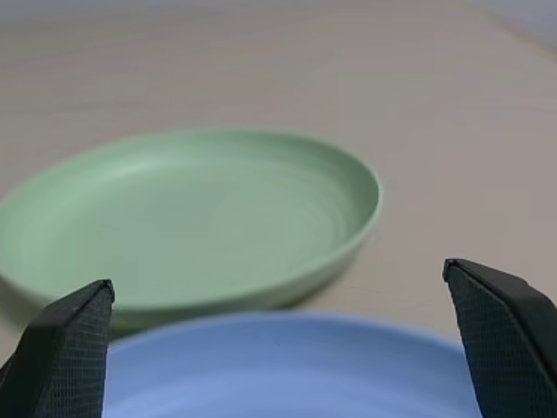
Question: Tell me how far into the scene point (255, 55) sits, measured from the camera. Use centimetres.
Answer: Close to 67.6 centimetres.

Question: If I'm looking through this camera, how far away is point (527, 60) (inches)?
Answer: The depth is 22.8 inches.

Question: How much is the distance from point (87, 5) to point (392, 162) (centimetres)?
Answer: It comes to 94.5 centimetres.

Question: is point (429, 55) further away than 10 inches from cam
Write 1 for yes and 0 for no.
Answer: 1

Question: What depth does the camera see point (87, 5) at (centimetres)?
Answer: Approximately 113.1 centimetres.

